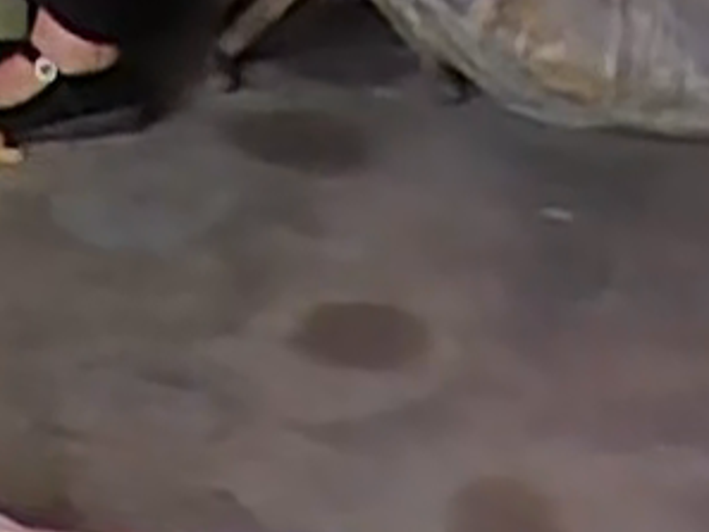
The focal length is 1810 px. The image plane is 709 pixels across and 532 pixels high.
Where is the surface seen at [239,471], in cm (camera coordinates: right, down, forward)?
(-8.0, 14.3, 126.7)

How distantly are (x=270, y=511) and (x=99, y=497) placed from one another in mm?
118

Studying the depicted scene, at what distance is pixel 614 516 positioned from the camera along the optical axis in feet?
4.213

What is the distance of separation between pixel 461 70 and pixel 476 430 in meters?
0.699

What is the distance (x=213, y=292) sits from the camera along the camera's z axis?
1.534 meters

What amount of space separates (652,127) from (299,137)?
369 millimetres

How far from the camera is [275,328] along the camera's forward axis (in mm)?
1450

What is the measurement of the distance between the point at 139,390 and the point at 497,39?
76.9cm

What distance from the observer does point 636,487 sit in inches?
51.78

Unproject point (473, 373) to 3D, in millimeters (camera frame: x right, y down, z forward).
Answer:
(90, 82, 1406)

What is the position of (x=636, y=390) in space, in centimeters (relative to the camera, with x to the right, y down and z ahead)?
(21.5, 9.5, 143.7)

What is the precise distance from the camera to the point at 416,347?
1.443 metres

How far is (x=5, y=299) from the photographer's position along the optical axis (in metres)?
1.361

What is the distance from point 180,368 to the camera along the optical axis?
1.397 m

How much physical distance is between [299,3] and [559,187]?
35.0cm

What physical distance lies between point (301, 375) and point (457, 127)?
560mm

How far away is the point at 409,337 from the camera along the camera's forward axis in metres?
1.459

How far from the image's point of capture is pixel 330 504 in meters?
1.246
